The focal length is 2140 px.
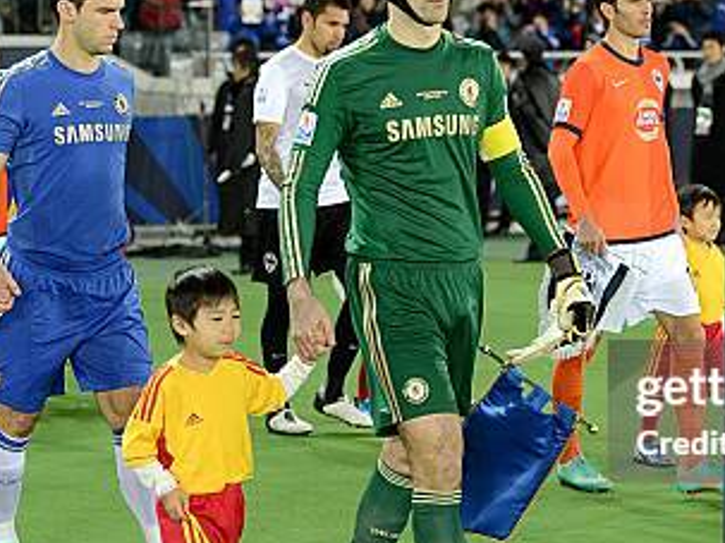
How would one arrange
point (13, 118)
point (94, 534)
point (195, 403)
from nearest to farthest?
1. point (195, 403)
2. point (13, 118)
3. point (94, 534)

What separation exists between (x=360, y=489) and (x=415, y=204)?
3.60 m

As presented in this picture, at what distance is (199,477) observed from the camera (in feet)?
19.9

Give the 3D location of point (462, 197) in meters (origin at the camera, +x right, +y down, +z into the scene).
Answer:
(0.30, -0.22, 6.38)

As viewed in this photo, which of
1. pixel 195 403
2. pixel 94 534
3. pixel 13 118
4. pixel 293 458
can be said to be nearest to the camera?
pixel 195 403

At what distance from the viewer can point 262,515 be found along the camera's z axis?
911cm

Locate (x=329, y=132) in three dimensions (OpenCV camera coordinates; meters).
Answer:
(-0.10, -0.40, 6.25)

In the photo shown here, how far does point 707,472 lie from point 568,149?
1603mm

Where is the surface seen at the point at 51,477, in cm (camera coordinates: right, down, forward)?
(-143, 95, 997)

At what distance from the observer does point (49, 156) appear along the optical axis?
290 inches

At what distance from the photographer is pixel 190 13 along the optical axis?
21001mm

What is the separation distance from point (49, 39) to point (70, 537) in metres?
11.3

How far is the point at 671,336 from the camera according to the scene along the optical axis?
31.4 ft

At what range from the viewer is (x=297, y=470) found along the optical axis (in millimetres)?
10150

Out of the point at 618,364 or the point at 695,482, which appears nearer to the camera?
the point at 695,482

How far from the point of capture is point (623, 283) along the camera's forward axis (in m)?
9.31

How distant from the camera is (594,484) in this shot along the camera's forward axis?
9570 mm

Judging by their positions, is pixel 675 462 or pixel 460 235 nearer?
pixel 460 235

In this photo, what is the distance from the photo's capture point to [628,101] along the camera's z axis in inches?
371

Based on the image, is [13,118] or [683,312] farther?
[683,312]

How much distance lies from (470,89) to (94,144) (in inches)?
64.7

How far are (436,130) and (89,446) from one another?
4.93 m

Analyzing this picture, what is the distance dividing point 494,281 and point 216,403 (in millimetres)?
12237
